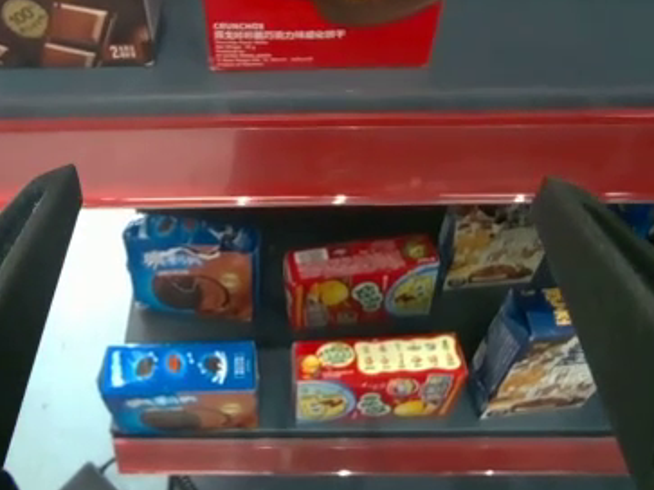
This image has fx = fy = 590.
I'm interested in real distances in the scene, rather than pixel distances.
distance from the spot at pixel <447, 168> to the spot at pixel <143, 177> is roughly 5 inches
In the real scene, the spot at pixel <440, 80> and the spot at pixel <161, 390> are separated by 14 inches, point to point.
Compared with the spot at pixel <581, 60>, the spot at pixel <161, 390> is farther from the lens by 9 inches.
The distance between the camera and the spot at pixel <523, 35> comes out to 11 inches.
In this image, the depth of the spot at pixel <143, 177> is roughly 9 inches.
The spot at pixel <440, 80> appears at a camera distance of 10 inches.
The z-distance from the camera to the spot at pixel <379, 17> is 9 inches.
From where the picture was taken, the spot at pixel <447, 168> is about 10 inches away.
